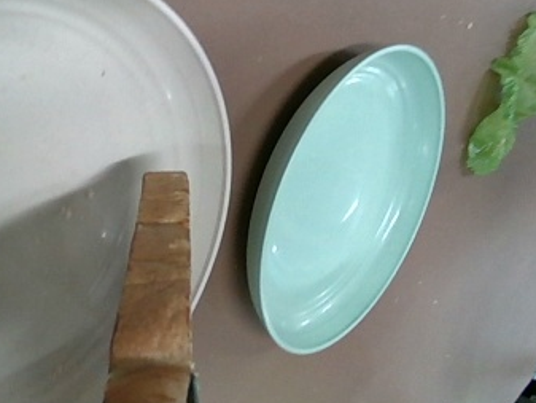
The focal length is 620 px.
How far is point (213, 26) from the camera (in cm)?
28.2
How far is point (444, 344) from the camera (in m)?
0.743
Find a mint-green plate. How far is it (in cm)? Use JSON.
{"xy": [347, 185], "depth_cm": 41.5}
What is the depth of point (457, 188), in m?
0.595
